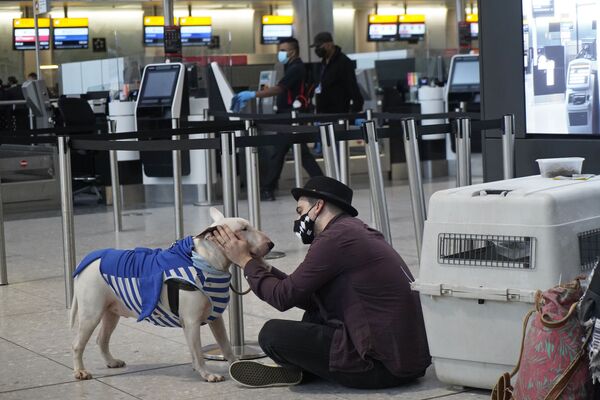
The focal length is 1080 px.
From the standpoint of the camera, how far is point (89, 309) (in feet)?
14.6

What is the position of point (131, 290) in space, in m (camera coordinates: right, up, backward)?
(-0.68, -0.37, -4.38)

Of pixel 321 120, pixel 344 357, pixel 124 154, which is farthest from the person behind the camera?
pixel 124 154

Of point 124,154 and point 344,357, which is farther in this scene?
point 124,154

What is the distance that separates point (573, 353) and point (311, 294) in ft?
3.71

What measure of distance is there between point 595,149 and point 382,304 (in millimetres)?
2457

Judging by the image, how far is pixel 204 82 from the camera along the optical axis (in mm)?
12570

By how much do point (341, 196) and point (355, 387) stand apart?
758 millimetres

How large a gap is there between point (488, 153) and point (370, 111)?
1318 millimetres

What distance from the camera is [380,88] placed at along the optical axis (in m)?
15.6

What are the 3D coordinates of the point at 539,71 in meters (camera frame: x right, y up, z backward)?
(1.44, 0.77, -6.50)

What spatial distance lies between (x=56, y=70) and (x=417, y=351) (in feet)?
52.1

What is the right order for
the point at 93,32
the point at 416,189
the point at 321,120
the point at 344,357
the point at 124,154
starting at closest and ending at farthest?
the point at 344,357 < the point at 416,189 < the point at 321,120 < the point at 124,154 < the point at 93,32

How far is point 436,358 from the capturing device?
4.16m

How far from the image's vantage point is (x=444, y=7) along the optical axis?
29.5 meters

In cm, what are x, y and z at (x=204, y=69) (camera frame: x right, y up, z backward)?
(-111, 152, -1259)

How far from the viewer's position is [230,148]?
16.1ft

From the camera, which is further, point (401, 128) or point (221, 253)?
point (401, 128)

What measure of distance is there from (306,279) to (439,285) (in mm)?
510

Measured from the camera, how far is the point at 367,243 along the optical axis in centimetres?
420

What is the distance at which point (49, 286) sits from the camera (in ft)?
23.5

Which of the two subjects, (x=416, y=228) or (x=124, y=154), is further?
(x=124, y=154)

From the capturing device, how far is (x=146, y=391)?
435cm
